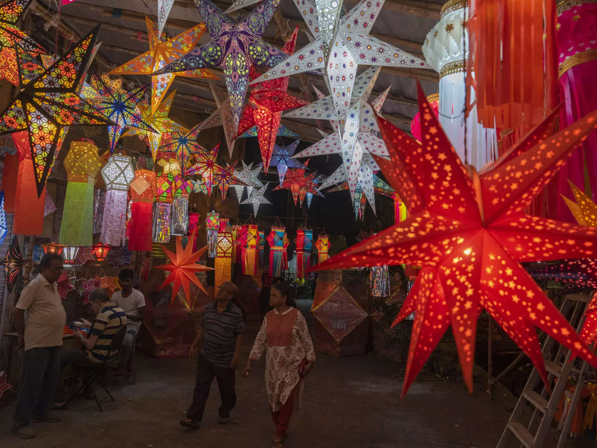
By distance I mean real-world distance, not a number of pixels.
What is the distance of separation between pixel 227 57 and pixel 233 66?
8 cm

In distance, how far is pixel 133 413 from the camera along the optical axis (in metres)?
4.90

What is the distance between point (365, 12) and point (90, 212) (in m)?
3.34

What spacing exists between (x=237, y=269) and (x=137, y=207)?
9.05m

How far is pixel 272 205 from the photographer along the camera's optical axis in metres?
17.0

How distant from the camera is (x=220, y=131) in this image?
40.6 feet

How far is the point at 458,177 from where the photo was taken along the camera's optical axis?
122cm

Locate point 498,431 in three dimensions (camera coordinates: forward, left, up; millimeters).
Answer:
(4856, -2180, -2255)

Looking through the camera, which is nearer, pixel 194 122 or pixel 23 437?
pixel 23 437

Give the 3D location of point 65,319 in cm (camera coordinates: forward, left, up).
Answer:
(426, 225, -92)

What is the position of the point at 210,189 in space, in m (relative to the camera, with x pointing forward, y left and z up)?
(7.45, 1.48, 0.57)

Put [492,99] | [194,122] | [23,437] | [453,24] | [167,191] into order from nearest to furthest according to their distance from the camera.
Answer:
[492,99]
[453,24]
[23,437]
[167,191]
[194,122]

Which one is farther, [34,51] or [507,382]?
[507,382]

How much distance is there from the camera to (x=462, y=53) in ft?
6.00

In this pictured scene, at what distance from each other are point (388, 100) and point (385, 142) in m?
4.46

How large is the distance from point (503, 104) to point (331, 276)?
761 centimetres

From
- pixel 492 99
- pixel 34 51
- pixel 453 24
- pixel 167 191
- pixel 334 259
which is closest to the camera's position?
pixel 334 259

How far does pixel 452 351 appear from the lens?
761cm

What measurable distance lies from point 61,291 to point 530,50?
6867 millimetres

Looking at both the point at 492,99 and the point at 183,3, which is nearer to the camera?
the point at 492,99

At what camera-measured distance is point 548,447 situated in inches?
169

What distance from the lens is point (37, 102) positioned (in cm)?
244

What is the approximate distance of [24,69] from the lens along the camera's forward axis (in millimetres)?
2519
